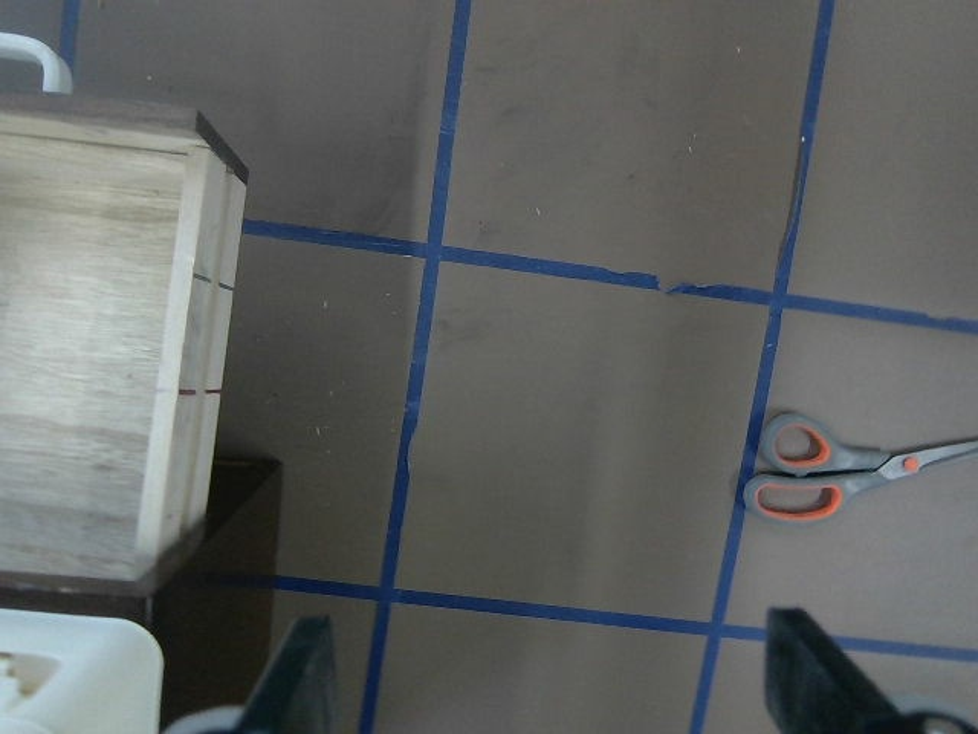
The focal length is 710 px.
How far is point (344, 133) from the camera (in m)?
0.456
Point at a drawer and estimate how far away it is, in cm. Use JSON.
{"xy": [93, 337], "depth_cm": 35.1}
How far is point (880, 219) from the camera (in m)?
0.481
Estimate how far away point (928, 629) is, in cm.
51.9
